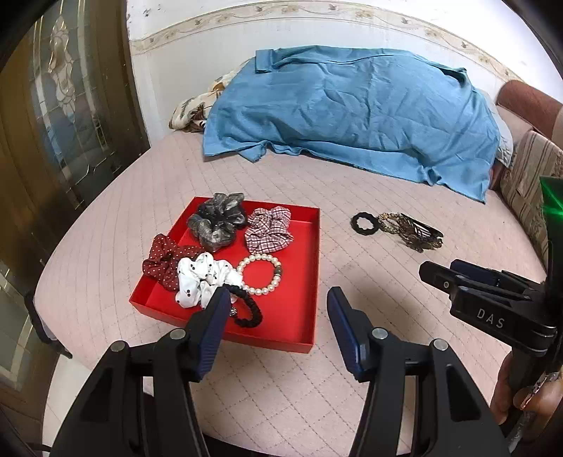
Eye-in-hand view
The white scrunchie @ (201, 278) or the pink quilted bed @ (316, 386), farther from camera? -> the white scrunchie
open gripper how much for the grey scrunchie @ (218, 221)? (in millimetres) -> around 87 millimetres
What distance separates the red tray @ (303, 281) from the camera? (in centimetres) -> around 29.7 centimetres
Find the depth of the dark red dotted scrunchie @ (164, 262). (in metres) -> around 0.263 metres
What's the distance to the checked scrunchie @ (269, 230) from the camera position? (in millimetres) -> around 333 millimetres
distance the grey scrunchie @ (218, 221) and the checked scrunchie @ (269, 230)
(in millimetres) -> around 81 millimetres
